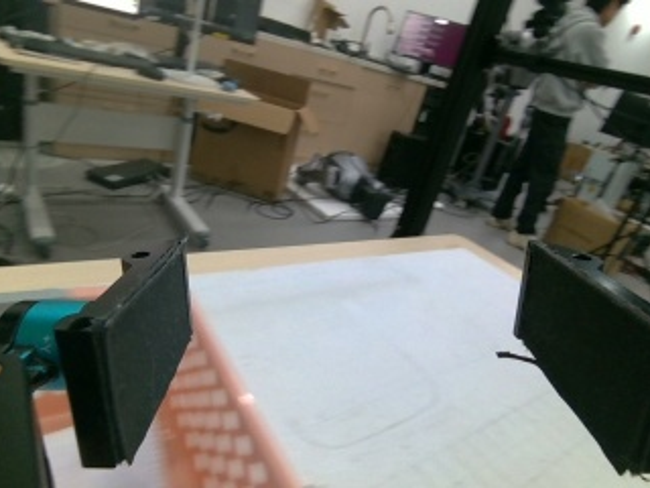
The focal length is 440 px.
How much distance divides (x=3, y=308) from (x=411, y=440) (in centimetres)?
32.6

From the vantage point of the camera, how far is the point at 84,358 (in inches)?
2.47

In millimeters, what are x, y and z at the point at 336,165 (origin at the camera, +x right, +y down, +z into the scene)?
(66, -477, 2697)

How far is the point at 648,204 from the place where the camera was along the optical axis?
302.3cm

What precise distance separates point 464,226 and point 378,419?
280.5 cm

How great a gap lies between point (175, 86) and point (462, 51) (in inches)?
36.41

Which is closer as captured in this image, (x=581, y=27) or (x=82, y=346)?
(x=82, y=346)

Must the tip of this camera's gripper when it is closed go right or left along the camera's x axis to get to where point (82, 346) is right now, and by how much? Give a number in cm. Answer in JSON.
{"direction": "left", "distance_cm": 4.1}

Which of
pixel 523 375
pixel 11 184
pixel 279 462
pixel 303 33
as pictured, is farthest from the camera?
pixel 303 33

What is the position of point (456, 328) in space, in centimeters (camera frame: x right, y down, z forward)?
(14.4, 9.3, 49.0)

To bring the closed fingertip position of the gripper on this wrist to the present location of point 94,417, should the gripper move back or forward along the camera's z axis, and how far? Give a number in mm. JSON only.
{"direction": "back", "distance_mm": 49}

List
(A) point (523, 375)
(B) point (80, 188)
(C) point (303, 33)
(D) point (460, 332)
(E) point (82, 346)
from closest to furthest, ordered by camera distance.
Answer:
1. (E) point (82, 346)
2. (A) point (523, 375)
3. (D) point (460, 332)
4. (B) point (80, 188)
5. (C) point (303, 33)

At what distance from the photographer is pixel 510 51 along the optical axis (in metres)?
1.31

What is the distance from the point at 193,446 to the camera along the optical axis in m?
0.24

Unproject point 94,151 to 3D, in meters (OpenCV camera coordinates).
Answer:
(-1.228, -0.492, 2.300)

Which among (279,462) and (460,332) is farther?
(460,332)

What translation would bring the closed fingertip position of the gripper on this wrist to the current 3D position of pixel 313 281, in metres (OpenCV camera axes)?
(-0.019, 0.035, 0.384)

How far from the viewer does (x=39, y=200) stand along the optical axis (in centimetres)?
164.0

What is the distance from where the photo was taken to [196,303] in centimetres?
40.3

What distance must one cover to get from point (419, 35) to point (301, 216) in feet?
6.99

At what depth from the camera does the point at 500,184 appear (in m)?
3.84

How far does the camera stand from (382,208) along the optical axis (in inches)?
102.62

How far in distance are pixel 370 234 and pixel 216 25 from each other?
1305 millimetres

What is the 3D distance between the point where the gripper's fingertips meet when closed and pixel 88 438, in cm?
6.8

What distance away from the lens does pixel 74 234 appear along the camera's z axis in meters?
1.63

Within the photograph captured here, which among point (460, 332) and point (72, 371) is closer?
point (72, 371)

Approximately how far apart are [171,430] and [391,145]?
3.06m
